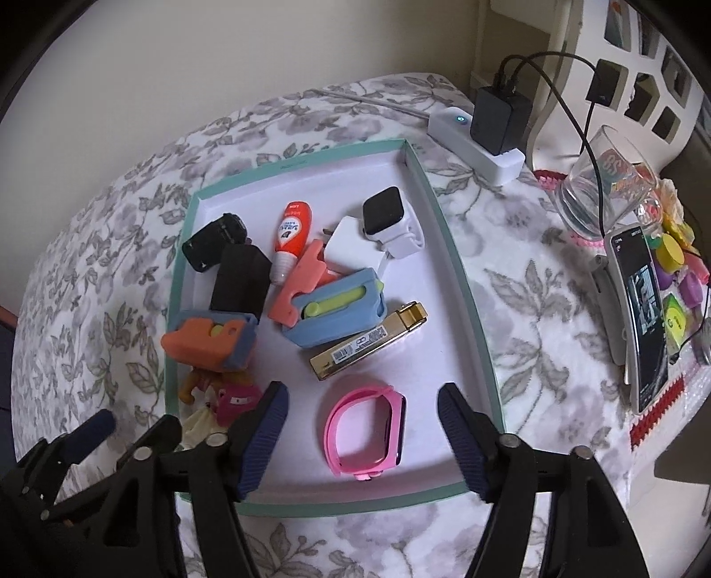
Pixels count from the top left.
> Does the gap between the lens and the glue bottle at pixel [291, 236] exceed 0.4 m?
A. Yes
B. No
B
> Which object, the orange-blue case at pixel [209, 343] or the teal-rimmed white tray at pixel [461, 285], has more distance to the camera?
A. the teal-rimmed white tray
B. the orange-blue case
A
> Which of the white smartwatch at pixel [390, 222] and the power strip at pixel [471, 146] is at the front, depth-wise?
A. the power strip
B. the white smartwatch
B
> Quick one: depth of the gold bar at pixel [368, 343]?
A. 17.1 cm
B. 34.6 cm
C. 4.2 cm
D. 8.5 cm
A
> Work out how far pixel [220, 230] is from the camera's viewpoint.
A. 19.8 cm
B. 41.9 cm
A
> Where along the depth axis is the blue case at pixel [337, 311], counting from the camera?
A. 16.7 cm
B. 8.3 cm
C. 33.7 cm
A
